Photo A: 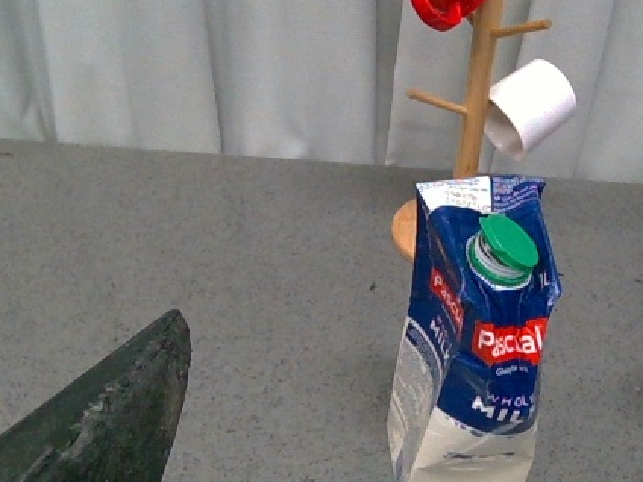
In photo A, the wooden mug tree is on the right.
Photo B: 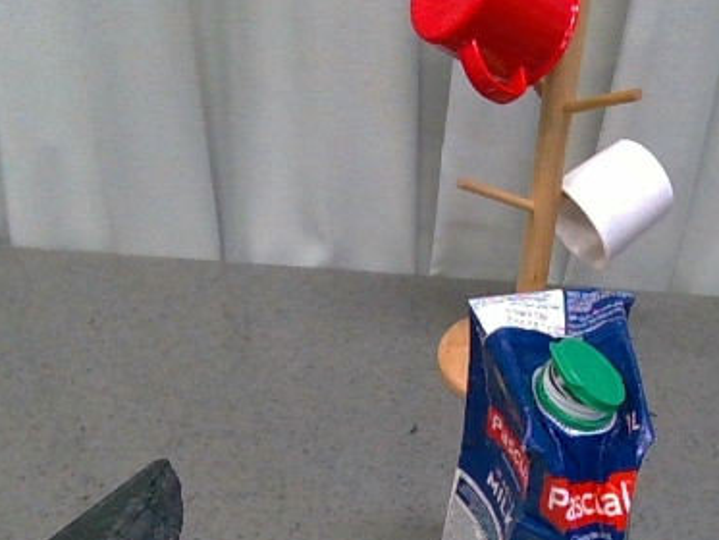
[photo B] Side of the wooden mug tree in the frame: right.
